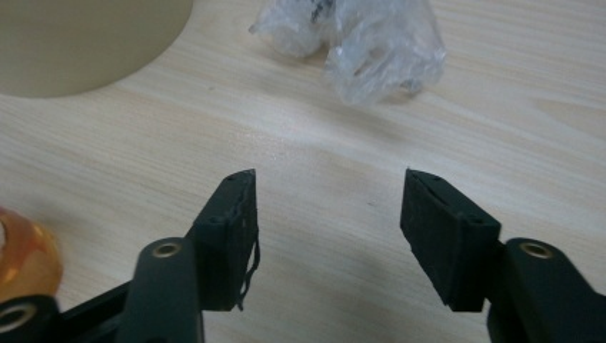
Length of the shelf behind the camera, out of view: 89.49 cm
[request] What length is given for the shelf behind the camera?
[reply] The shelf's length is given as 89.49 cm.
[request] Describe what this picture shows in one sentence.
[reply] Two black gripper fingers are held apart over a light wood-grain surface, with crumpled clear plastic, part of a rounded beige object and a shiny orange item around them.
[request] Which is nearer in depth, the spot at pixel x=528, y=199 or the point @ x=23, y=250? Reply in plain English.
[reply] Looks like the point @ x=23, y=250.
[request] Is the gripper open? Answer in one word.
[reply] Yes
[request] Distance from camera: which is greater, the spot at pixel x=57, y=230 or the spot at pixel x=137, y=293? Reply in plain English.
[reply] I'd go with the spot at pixel x=57, y=230.
